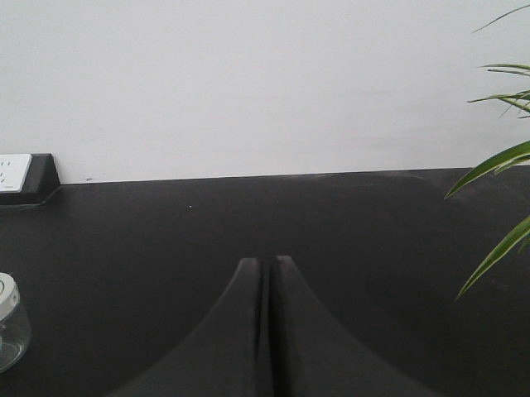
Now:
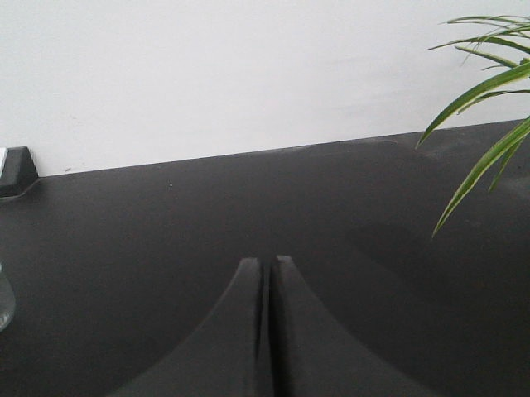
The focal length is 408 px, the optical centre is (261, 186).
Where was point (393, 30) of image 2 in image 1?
[431, 65]
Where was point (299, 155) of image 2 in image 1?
[321, 185]
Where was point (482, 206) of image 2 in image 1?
[509, 266]
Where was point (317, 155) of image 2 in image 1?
[340, 188]
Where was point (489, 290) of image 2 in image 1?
[511, 368]
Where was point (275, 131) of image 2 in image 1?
[299, 157]
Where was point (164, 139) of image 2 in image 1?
[187, 155]
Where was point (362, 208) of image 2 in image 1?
[383, 254]
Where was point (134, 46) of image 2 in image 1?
[166, 62]
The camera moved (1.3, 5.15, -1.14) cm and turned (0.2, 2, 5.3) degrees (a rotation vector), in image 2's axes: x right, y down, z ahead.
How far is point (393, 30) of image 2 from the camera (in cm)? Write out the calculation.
Match in image 1: (431, 65)
Lens distortion: small
With the camera's turn undone = (431, 65) rotated by (-0.2, -2, -5.3) degrees = (403, 54)
Shift in y = 54 - 30 = 24 px
Pixels from centre = 54 - 186 = -132 px
Depth = (focal length · move down - pixels from centre · move ahead) / shift = (408 · 5.15 - (-132) · (-1.14)) / 24 = (2101.2 - 150.48) / 24 = 1950.72 / 24 = 81.3 cm
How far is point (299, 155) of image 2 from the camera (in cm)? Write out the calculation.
Match in image 1: (321, 185)
Lens distortion: small
With the camera's turn undone = (321, 185) rotated by (-0.2, -2, -5.3) degrees = (306, 182)
Shift in y = 182 - 155 = 27 px
Pixels from centre = 182 - 186 = -4 px
Depth = (focal length · move down - pixels from centre · move ahead) / shift = (408 · 5.15 - (-4) · (-1.14)) / 27 = (2101.2 - 4.56) / 27 = 2096.64 / 27 = 77.7 cm
